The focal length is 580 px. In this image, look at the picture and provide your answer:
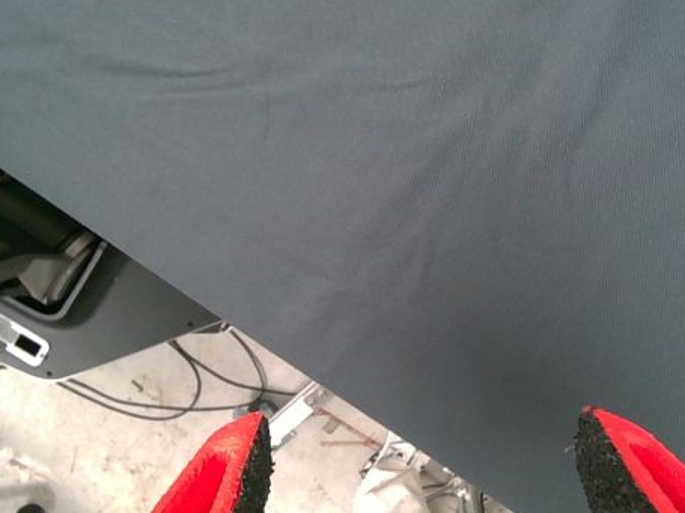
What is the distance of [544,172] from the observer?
0.790 feet

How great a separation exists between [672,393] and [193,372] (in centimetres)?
125.7

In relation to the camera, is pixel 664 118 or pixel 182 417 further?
pixel 182 417

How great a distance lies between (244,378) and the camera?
1.39 meters

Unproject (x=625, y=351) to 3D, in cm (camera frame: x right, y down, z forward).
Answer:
(13.3, 4.5, 26.4)

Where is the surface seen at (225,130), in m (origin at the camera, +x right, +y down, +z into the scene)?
(-0.048, -0.052, 0.247)

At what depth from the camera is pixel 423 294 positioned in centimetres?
26.4

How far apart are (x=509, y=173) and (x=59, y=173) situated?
0.19 metres

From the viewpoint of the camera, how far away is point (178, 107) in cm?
24.5

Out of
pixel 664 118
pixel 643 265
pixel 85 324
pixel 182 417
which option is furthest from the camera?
pixel 182 417

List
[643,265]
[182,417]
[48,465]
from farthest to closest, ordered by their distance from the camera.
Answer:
[48,465], [182,417], [643,265]

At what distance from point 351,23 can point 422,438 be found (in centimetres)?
19.6

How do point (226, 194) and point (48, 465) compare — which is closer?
point (226, 194)

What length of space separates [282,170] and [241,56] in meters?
0.05

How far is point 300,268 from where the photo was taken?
0.27 meters

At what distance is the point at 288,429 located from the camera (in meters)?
1.24

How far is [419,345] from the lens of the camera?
27.3cm

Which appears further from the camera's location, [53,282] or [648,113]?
[53,282]

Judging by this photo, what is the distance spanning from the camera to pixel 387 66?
232 millimetres

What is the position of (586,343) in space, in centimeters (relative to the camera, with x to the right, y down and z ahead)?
(11.4, 4.1, 26.4)

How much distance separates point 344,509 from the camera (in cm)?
147.9

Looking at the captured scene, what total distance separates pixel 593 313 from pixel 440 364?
0.07m

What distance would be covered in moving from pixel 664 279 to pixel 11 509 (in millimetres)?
1874
